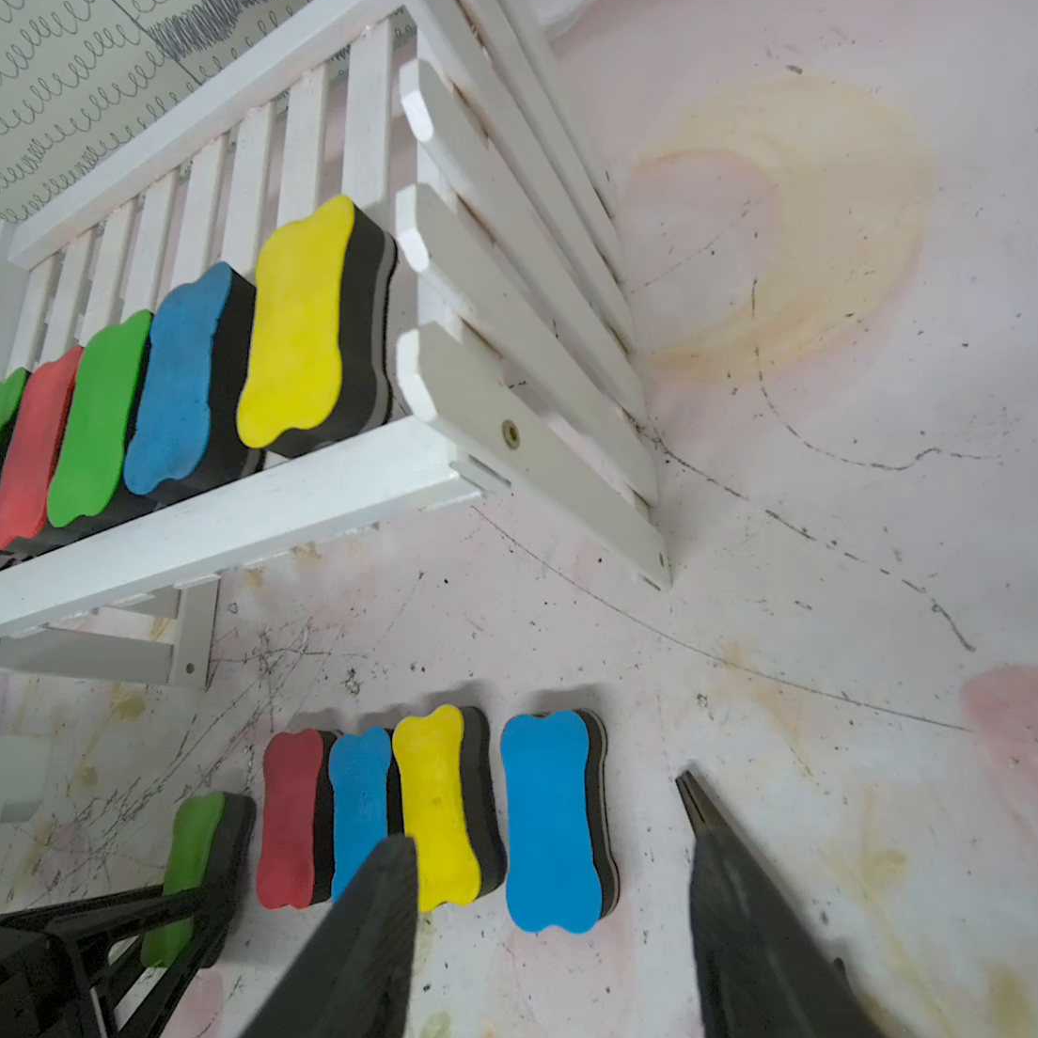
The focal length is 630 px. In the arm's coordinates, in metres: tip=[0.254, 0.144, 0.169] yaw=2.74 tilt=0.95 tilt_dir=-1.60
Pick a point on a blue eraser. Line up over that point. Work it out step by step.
Blue eraser: pixel (552, 748)
Spot straight below the gripper: (751, 825)
Offset right in the image ~ -0.069 m
Offset up in the image ~ 0.025 m
Image right, in the arm's axes = (cos(yaw), sin(yaw)) = (cos(2.74), sin(2.74)) = (-0.920, 0.391)
Image up, in the arm's axes = (-sin(yaw), cos(yaw)) = (-0.391, -0.920)
Move = offset right * image right + offset up * image up = -0.069 * (-0.920, 0.391) + 0.025 * (-0.391, -0.920) = (0.054, -0.050) m
Target = tip + move = (0.254, 0.144) + (0.054, -0.050) = (0.308, 0.094) m
Distance to move = sqrt(0.054**2 + (-0.050)**2) = 0.074 m
Already lined up (within 0.02 m)? 0.074 >= 0.02, so no
